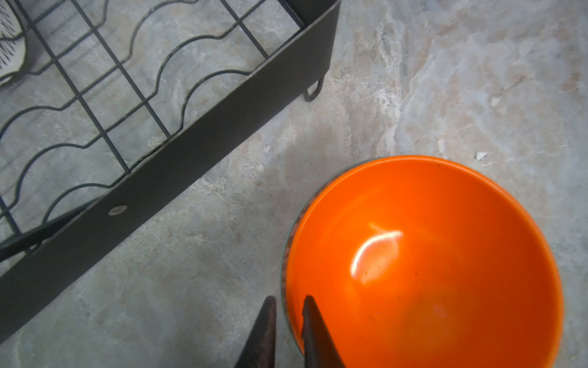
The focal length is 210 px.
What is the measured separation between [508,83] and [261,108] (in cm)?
19.7

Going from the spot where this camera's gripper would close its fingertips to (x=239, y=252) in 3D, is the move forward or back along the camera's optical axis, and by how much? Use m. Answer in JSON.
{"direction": "forward", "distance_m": 0.070}

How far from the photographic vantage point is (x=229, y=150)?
0.142 meters

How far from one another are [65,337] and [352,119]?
0.284 meters

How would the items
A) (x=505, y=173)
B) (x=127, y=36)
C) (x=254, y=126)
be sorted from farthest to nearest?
1. (x=127, y=36)
2. (x=505, y=173)
3. (x=254, y=126)

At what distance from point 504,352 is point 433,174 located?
0.084 metres

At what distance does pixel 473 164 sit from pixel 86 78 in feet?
1.077

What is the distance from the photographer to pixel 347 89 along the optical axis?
170mm

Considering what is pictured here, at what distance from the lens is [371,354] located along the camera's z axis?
113 millimetres

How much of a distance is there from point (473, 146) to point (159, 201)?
23.4cm

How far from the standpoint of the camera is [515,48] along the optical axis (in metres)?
0.165

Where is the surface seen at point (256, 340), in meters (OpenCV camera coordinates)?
(-0.011, 0.046, 0.067)

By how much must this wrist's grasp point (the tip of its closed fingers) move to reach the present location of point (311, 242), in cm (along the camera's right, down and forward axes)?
(1.3, -2.3, 1.9)

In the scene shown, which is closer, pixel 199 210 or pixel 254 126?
pixel 254 126

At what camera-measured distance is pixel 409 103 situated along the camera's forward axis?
166mm

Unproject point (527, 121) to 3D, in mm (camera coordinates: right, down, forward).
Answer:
(185, -49, 160)

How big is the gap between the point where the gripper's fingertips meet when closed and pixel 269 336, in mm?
26

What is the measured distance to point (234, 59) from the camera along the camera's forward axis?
0.574 feet

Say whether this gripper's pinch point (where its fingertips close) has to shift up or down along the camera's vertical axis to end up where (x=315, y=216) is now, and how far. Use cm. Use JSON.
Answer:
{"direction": "up", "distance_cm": 3.7}

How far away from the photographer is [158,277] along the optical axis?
0.544 ft

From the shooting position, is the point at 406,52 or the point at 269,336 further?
the point at 406,52

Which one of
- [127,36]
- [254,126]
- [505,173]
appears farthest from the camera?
[127,36]

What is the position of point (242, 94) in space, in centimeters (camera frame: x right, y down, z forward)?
(-2.3, -4.3, 10.1)

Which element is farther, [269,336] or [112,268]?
[112,268]

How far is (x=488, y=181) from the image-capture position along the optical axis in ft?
0.321

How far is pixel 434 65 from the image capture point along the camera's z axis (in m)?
0.167

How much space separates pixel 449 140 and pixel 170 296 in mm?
249
